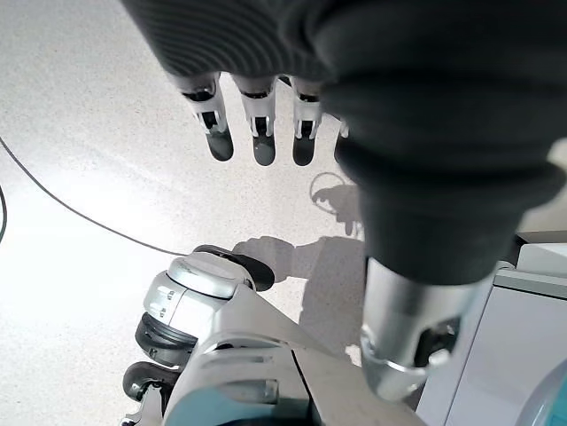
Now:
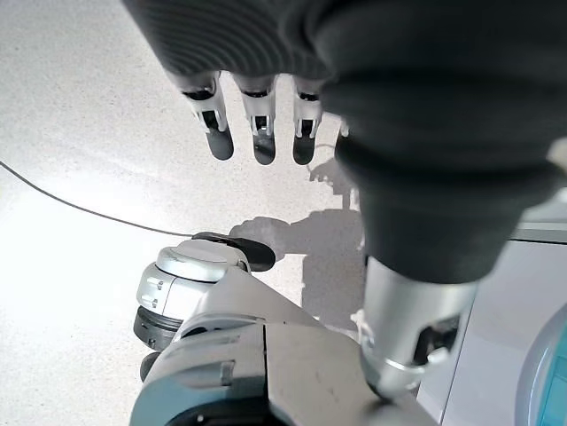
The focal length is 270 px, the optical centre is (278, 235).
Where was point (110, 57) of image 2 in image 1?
[142, 70]
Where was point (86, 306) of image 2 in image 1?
[80, 305]
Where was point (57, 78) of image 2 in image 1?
[89, 83]
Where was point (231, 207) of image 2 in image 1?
[238, 223]
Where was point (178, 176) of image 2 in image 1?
[190, 187]
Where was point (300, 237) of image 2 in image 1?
[302, 261]
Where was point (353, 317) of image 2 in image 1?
[347, 350]
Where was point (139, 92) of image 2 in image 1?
[165, 105]
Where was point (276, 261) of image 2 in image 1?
[275, 282]
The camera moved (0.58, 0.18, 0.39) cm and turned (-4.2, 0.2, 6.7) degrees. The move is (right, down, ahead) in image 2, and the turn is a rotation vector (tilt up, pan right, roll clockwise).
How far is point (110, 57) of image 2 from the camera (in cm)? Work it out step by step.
In image 1: (142, 70)
Lens distortion: small
With the camera's turn undone = (142, 70) rotated by (4.2, -0.2, -6.7) degrees = (114, 60)
Disparity in x = 114 - 110 = 4 px, too small to triangulate
Depth by eye ~ 56.9 cm
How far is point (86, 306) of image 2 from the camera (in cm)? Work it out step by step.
In image 1: (80, 305)
Lens distortion: small
With the camera's turn undone = (80, 305) rotated by (4.2, -0.2, -6.7) degrees = (91, 307)
Disparity in x = 91 - 86 = 5 px, too small to triangulate
Depth by eye ~ 55.4 cm
